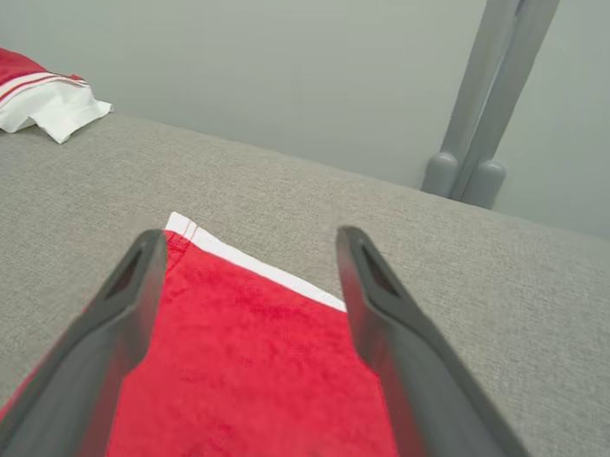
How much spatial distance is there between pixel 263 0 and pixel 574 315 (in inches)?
20.03

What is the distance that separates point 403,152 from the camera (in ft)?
2.085

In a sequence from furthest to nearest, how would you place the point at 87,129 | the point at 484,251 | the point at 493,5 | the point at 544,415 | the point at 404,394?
the point at 493,5, the point at 87,129, the point at 484,251, the point at 544,415, the point at 404,394

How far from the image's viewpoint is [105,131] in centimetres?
39.9

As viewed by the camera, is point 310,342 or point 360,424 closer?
point 360,424

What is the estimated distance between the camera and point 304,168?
1.244ft

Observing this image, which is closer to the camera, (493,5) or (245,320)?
(245,320)

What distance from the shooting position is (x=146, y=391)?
205 mm

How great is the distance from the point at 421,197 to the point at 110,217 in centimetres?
24.1

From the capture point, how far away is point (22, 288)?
0.790ft

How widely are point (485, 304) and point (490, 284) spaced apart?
0.061 ft

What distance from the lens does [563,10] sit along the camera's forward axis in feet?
1.587

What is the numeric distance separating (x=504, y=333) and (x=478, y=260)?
0.192 feet

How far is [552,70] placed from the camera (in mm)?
521

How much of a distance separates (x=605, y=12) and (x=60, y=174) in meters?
0.563

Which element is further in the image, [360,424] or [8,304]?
[8,304]

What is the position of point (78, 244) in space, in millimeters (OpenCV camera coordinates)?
(-153, 11, 272)

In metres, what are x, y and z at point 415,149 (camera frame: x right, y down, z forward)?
(0.152, -0.112, 0.626)

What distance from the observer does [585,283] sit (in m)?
0.301

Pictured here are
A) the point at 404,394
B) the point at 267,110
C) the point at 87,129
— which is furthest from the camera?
the point at 267,110

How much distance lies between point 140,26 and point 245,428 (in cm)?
65.8

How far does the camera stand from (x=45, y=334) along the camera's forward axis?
22.1cm

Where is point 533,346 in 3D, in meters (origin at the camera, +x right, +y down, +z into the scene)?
(0.123, 0.064, 0.257)
